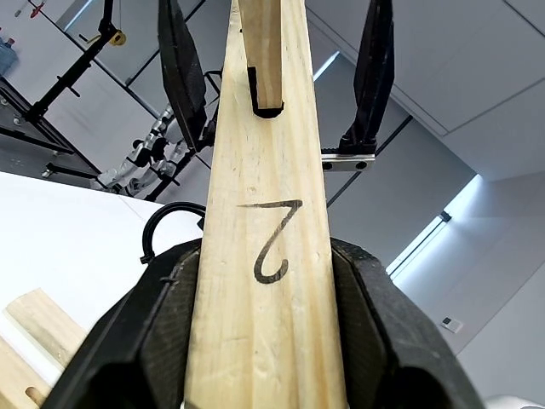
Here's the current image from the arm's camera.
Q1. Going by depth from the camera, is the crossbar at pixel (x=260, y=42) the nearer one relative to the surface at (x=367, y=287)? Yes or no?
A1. No

